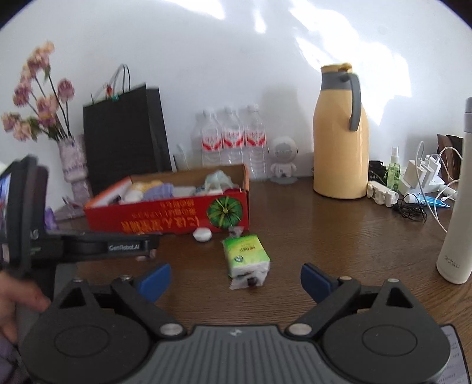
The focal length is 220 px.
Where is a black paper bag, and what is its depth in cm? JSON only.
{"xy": [123, 135], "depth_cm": 53.1}
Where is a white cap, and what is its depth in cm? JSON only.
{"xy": [201, 234], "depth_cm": 35.0}
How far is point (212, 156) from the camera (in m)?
0.61
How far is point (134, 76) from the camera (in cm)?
55.4
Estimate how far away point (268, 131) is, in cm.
62.6
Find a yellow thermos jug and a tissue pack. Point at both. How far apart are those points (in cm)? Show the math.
Yellow thermos jug: at (340, 135), depth ≈ 41.3 cm
Tissue pack: at (247, 255), depth ≈ 27.2 cm
Gap in the image plane ≈ 30.4 cm
Depth gap = 41.3 - 27.2 = 14.1 cm
Straight-line distance = √(gap in the image plane² + depth gap²) = √(30.4² + 14.1²) = 33.5 cm
